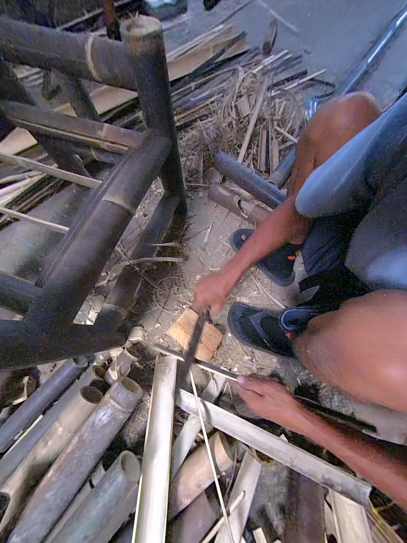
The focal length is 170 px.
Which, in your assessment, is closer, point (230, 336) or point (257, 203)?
point (230, 336)

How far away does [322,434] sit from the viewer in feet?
0.918

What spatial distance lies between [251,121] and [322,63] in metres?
0.803

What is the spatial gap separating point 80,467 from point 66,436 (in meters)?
0.079

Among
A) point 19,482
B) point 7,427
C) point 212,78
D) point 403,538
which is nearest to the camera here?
point 403,538

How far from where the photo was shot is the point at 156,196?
806mm

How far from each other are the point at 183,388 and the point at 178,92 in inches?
51.30

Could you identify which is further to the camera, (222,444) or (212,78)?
(212,78)

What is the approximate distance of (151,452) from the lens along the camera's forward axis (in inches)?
18.30

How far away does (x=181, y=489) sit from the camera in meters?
0.423

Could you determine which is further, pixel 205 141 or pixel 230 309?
pixel 205 141

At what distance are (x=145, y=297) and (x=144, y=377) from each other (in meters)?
0.259

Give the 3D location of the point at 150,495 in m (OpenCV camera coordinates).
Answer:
(-0.129, 0.541, 0.418)

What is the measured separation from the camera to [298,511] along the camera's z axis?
1.430ft

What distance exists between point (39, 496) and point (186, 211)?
88.1cm

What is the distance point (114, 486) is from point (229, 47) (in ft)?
6.039

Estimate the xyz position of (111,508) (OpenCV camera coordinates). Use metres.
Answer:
(-0.198, 0.508, 0.372)

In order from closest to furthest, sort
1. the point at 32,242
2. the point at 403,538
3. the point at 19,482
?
the point at 403,538 < the point at 19,482 < the point at 32,242

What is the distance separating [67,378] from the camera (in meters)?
0.528

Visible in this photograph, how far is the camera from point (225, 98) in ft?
2.288

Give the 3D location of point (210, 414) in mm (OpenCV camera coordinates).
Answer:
(21, 404, 489)

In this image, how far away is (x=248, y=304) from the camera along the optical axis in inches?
25.51

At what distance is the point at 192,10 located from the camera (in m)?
0.979
